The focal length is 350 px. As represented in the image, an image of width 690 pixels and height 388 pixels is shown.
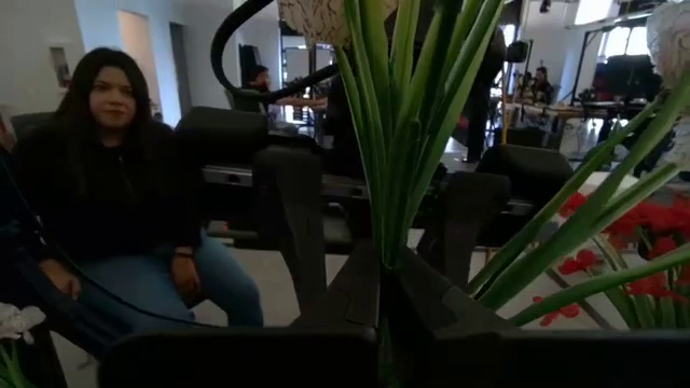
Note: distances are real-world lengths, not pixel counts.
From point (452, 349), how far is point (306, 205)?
0.10 metres

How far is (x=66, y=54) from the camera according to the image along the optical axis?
4050mm

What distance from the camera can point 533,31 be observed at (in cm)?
473.9

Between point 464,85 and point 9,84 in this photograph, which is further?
point 9,84

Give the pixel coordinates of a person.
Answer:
(109, 194)

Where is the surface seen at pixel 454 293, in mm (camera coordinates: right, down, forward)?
(22, 20, 71)

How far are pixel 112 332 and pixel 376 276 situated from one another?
15.63 inches

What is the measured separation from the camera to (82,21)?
13.803 feet

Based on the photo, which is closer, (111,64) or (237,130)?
(237,130)

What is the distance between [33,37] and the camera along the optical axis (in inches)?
151.06

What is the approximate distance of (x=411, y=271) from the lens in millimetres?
83

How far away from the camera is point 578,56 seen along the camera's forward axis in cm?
439.9

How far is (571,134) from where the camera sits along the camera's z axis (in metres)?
4.19

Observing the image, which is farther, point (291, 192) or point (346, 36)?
point (291, 192)

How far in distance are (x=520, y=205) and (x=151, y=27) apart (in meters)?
6.06

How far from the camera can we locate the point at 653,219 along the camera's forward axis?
0.978ft

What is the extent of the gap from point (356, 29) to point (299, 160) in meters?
0.06

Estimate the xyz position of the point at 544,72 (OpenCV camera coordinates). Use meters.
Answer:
(2.620, -1.638, 4.619)
